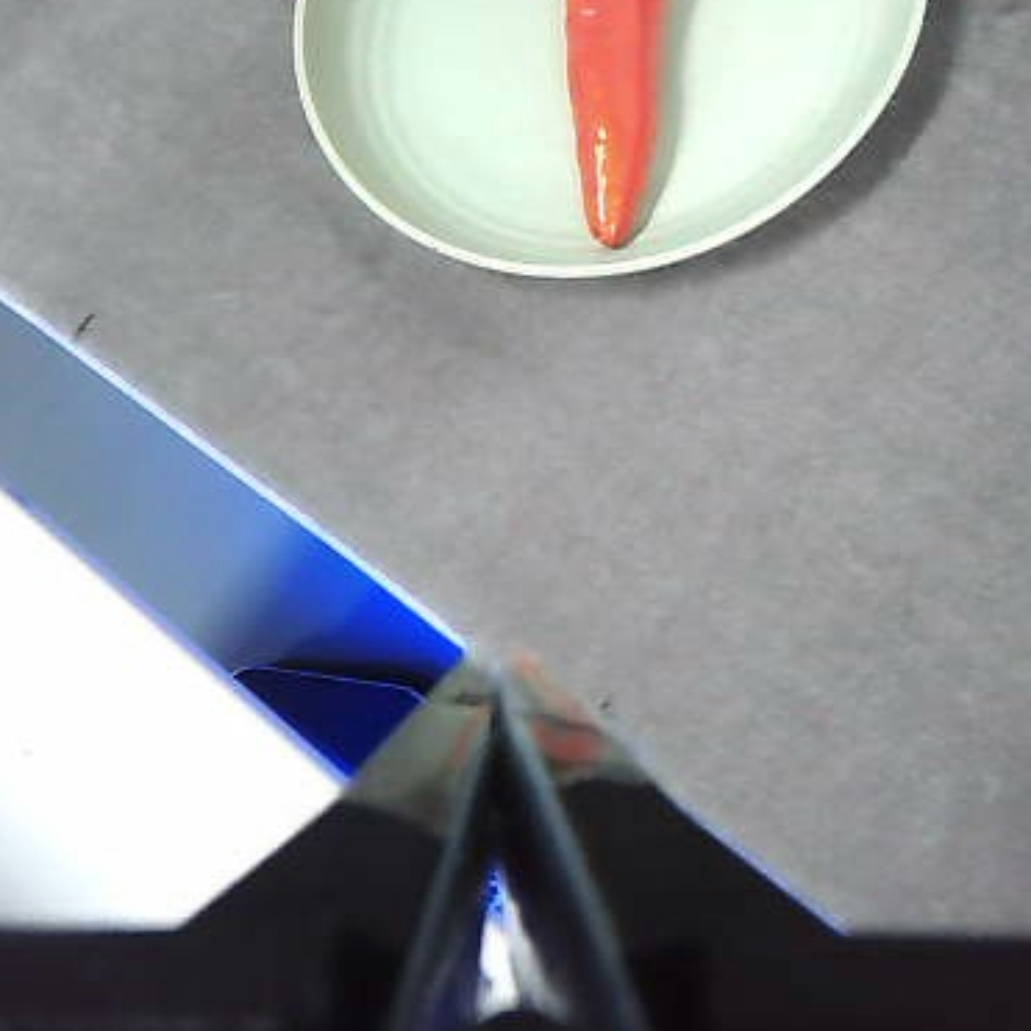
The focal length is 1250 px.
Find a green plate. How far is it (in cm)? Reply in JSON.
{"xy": [815, 1], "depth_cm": 39.8}
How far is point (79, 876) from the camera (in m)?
0.366
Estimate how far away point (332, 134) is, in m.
0.404
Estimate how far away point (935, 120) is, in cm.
38.1
